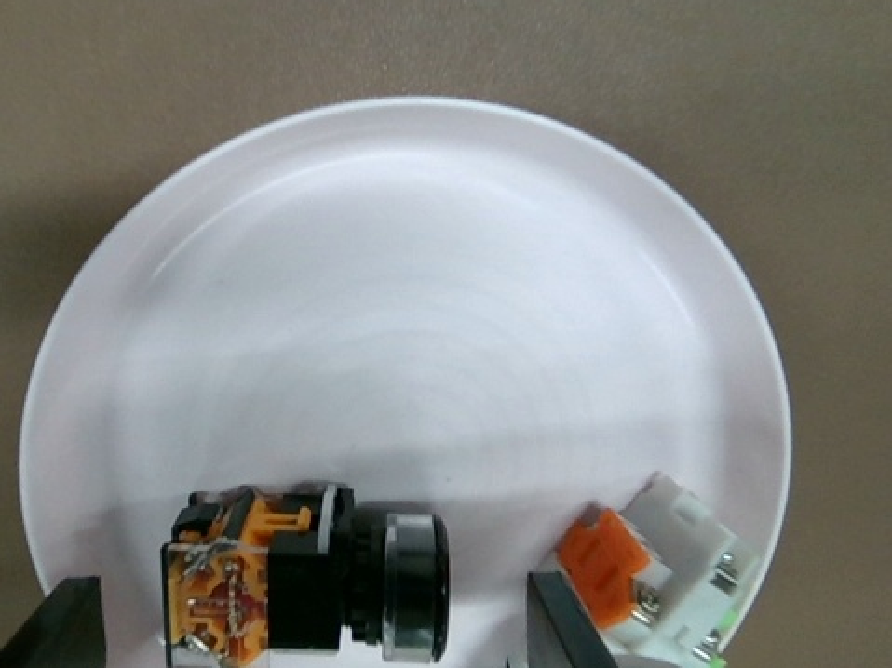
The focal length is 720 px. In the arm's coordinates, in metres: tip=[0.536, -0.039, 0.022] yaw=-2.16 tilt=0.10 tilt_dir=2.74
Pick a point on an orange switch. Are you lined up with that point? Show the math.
Orange switch: at (304, 579)
Spot straight below the gripper: (314, 586)
Error right in the image ≈ -0.002 m
Error up in the image ≈ 0.002 m
Image right, in the arm's axes = (cos(yaw), sin(yaw)) = (cos(-2.16), sin(-2.16)) = (-0.556, -0.831)
Image up, in the arm's axes = (-sin(yaw), cos(yaw)) = (0.831, -0.556)
Move = error right × image right + error up × image up = -0.002 × (-0.556, -0.831) + 0.002 × (0.831, -0.556) = (0.003, 0.001) m
Target = tip + move = (0.536, -0.039) + (0.003, 0.001) = (0.539, -0.038) m
Length of the move = √(0.003² + 0.001²) = 0.003 m
Lined up (within 0.02 m)? 0.003 < 0.02, so yes
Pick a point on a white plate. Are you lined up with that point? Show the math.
White plate: at (395, 287)
Spot straight below the gripper: (314, 586)
Error right in the image ≈ 0.021 m
Error up in the image ≈ 0.064 m
Image right, in the arm's axes = (cos(yaw), sin(yaw)) = (cos(-2.16), sin(-2.16)) = (-0.556, -0.831)
Image up, in the arm's axes = (-sin(yaw), cos(yaw)) = (0.831, -0.556)
Move = error right × image right + error up × image up = 0.021 × (-0.556, -0.831) + 0.064 × (0.831, -0.556) = (0.042, -0.053) m
Target = tip + move = (0.536, -0.039) + (0.042, -0.053) = (0.578, -0.092) m
Length of the move = √(0.042² + (-0.053)²) = 0.068 m
Lined up (within 0.02 m)? 0.068 ≥ 0.02, so no
